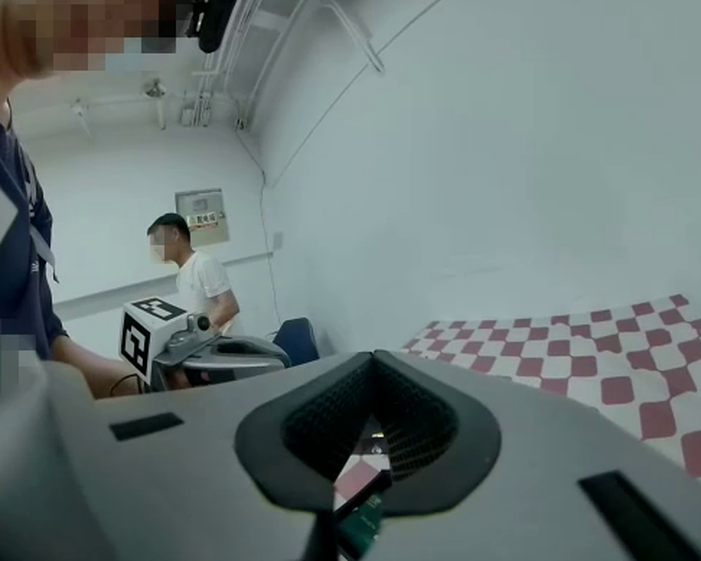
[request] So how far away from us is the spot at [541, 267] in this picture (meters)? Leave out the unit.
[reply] 0.574
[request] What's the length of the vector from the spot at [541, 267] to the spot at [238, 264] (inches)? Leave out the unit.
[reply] 89.7
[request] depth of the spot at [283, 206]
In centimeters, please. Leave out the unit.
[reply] 194.3
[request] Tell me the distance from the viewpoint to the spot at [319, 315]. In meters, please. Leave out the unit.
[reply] 1.916
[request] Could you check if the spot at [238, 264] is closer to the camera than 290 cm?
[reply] yes
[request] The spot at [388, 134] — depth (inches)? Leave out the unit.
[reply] 34.3
